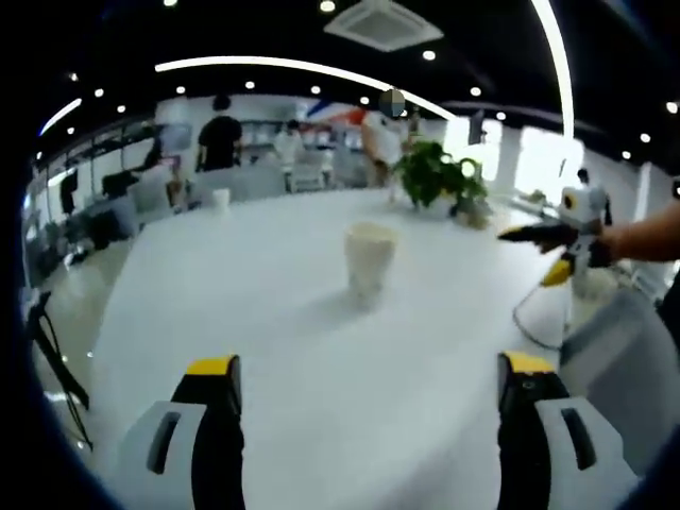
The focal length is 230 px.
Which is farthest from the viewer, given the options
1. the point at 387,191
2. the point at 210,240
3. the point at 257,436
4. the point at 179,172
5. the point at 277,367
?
the point at 179,172

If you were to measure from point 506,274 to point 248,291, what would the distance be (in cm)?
57.5

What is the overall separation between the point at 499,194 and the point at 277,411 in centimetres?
541.5

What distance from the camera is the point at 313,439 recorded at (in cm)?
15.7

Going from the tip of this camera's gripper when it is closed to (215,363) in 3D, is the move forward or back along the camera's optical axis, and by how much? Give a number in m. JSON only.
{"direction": "back", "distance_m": 0.042}

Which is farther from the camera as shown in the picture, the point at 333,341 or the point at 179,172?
the point at 179,172

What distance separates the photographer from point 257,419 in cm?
16.5

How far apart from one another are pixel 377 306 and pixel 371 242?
0.110 meters

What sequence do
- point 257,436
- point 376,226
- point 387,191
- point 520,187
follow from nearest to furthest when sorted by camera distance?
point 257,436 < point 376,226 < point 387,191 < point 520,187

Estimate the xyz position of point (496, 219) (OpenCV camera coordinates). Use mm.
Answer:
(730, -232, 1073)

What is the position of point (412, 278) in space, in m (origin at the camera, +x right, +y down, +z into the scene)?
(0.097, 0.034, 0.437)

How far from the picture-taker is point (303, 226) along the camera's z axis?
669mm

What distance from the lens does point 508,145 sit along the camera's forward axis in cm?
376.8

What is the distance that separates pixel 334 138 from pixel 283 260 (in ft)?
17.610

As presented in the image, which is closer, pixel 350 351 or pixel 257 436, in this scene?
pixel 257 436

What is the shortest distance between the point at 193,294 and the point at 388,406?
14.34 inches

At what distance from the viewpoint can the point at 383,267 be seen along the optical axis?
1.063 ft

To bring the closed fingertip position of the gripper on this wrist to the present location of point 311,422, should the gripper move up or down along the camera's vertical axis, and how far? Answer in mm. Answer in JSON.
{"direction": "down", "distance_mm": 105}

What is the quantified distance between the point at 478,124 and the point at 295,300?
7.989 ft

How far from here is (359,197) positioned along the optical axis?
3.881 ft

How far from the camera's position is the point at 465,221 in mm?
851

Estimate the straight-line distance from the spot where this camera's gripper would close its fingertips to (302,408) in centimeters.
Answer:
13.0

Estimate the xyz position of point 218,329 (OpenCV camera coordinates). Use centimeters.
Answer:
(-20.7, 9.7, 26.2)

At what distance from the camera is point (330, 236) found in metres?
0.610

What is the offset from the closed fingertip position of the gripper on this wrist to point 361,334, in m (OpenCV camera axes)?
(0.000, 0.047, 0.170)

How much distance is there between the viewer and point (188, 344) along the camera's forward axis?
8.80 inches

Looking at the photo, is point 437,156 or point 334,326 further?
point 437,156
